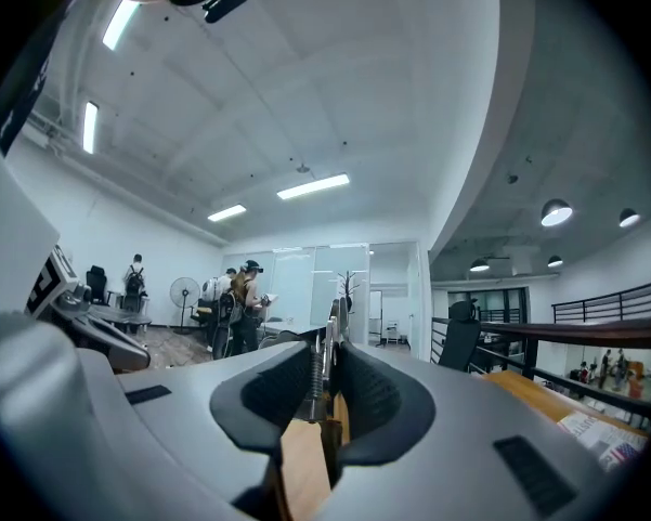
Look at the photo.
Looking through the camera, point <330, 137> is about two hundred seventy-one centimetres away.
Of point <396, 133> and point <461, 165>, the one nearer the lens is point <461, 165>.
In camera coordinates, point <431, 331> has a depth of two hundred fifty-one centimetres.
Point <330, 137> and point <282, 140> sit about ninety-seven centimetres from each other.
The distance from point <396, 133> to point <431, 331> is three hundred sixty-four centimetres.
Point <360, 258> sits three hundred forty-six centimetres from the camera.
